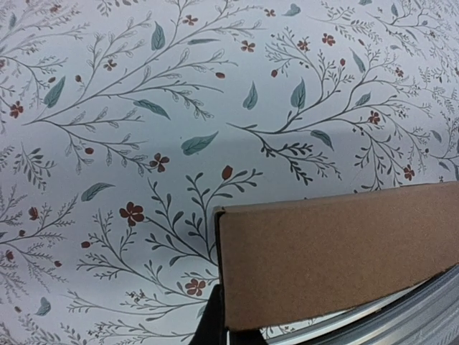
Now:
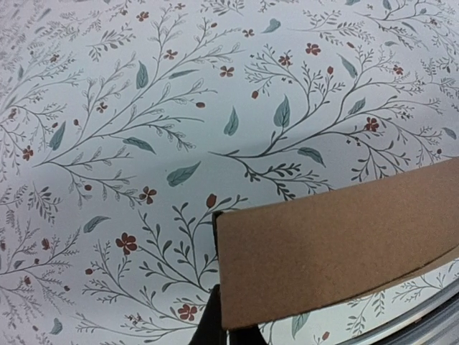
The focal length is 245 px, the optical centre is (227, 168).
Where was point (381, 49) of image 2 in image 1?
[386, 50]
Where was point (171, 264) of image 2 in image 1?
[180, 237]
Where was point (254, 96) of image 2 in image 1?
[273, 75]
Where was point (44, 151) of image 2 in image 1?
[37, 108]
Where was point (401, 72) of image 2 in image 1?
[401, 75]
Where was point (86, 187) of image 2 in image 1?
[87, 150]
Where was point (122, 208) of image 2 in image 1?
[130, 175]
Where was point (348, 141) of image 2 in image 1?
[353, 130]
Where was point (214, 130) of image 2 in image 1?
[233, 102]
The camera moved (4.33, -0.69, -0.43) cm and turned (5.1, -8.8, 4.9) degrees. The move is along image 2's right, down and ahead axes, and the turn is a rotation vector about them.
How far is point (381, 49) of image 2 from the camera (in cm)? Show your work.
Match in image 1: (386, 50)
Lens distortion: too large to triangulate
Depth by eye ≈ 21.9 cm
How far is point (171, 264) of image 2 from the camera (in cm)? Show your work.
Match in image 1: (180, 237)
Lens distortion: too large to triangulate
Depth by eye ≈ 18.6 cm
